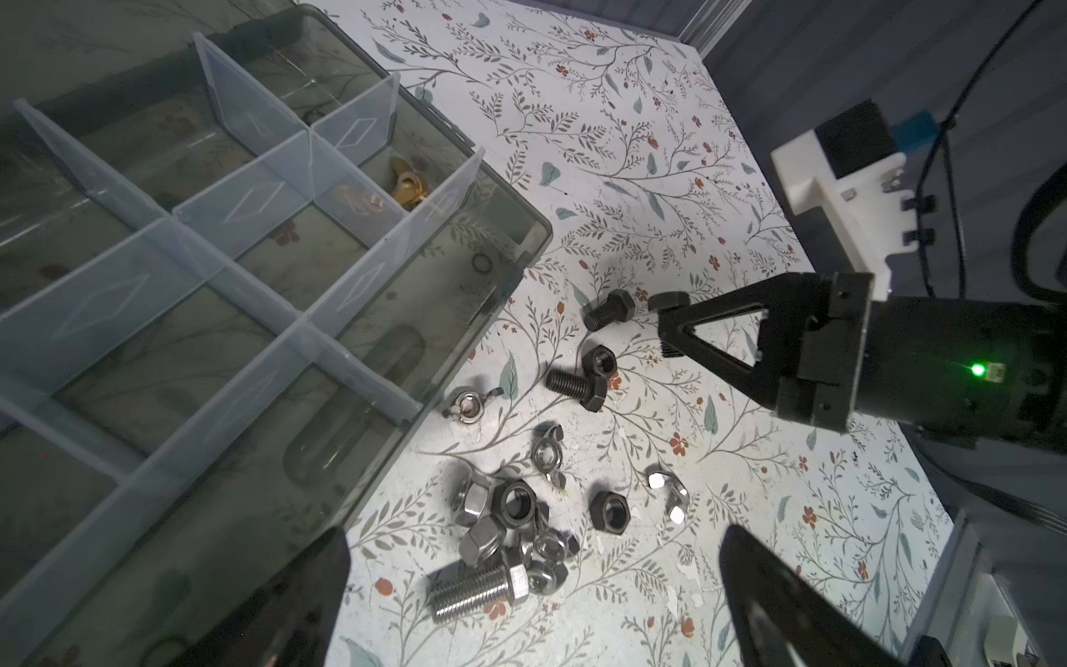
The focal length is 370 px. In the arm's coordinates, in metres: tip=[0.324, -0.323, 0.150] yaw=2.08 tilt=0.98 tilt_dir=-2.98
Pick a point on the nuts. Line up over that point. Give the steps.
Nuts: at (479, 503)
Going straight down, the gripper lands at: (423, 529)
Offset right in the image: about 0.023 m
Offset up in the image: about 0.012 m
Image right, in the arm's axes = (cos(yaw), sin(yaw)) = (cos(2.08), sin(2.08)) = (-0.487, 0.873)
Image up, in the arm's axes = (-sin(yaw), cos(yaw)) = (-0.873, -0.487)
Move = offset right * image right + offset up * image up = 0.023 * (-0.487, 0.873) + 0.012 * (-0.873, -0.487) = (-0.022, 0.014) m
Goal = tip + move = (0.324, -0.323) + (-0.022, 0.014) = (0.302, -0.309) m
Distance to move = sqrt((-0.022)^2 + 0.014^2) = 0.026 m
Lined up before the move (within 0.02 m)? 0.026 >= 0.02, so no
